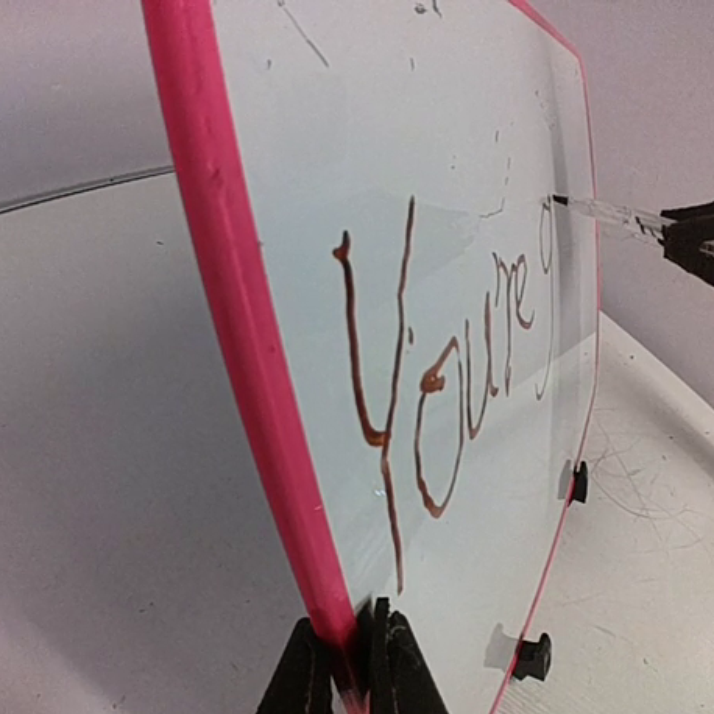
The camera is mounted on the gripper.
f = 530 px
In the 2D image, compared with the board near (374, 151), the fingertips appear lower.
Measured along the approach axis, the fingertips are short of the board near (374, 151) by 0.024 m.
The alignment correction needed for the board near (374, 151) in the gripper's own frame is 0.003 m to the right and 0.083 m up.
